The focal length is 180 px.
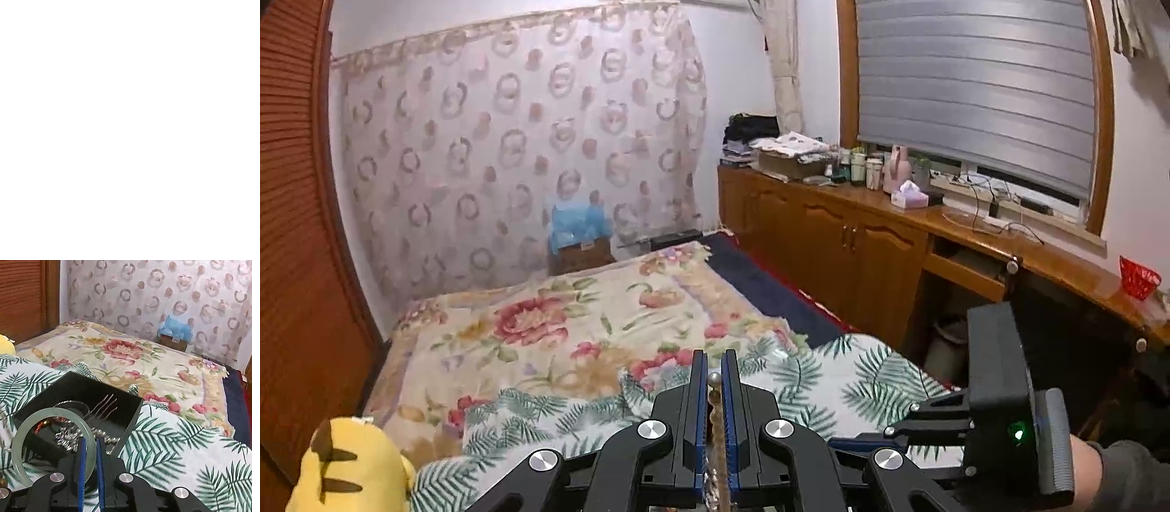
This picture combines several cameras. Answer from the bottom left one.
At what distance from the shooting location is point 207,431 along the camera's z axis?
28.8cm

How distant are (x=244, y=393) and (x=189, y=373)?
1.398ft

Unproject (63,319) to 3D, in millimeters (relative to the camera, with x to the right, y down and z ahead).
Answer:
(-813, -929, 2220)

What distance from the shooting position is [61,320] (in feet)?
7.299

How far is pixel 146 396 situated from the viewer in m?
0.797

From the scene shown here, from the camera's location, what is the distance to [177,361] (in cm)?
117.5

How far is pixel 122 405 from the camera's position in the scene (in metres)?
0.261

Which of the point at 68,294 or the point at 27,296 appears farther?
the point at 68,294

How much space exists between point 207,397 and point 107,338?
809 mm

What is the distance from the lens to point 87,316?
6.972 feet

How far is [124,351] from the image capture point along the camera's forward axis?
3.840ft

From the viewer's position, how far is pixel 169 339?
1.785 m

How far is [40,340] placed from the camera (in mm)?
997

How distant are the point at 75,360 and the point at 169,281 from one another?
144.6 centimetres

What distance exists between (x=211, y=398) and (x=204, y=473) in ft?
2.498

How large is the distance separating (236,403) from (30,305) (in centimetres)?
147.3

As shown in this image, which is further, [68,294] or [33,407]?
[68,294]

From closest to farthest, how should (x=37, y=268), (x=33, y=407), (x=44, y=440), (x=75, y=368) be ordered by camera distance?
(x=44, y=440)
(x=33, y=407)
(x=75, y=368)
(x=37, y=268)

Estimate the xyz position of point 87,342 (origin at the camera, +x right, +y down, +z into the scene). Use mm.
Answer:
(-256, -298, 1179)

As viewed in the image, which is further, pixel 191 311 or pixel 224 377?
pixel 191 311

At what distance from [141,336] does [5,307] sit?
1.543 meters

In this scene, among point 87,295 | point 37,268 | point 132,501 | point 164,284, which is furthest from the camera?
point 87,295

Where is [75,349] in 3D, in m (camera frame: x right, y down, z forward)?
(-0.308, -0.232, 1.069)
